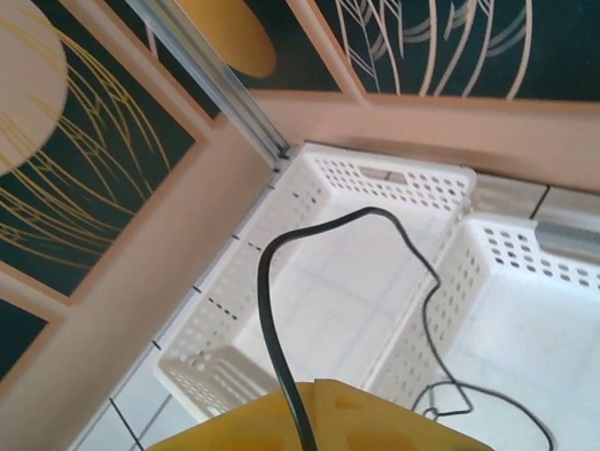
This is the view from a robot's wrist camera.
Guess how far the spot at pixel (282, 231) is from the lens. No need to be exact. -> Estimated at 0.61 m.
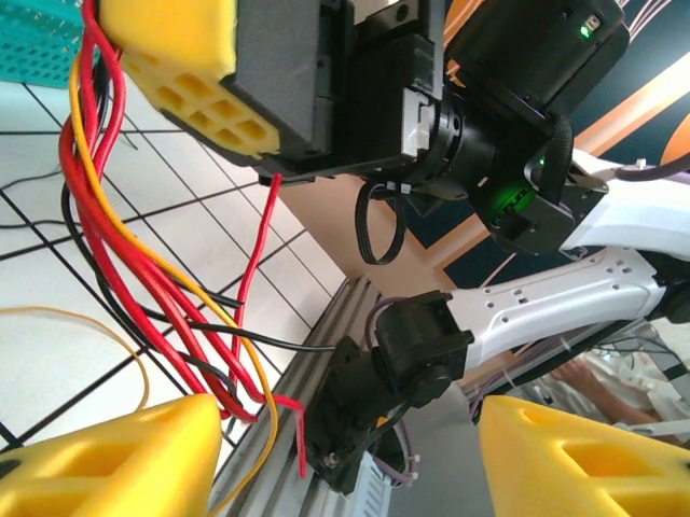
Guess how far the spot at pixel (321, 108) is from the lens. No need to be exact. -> Estimated at 0.15 m.
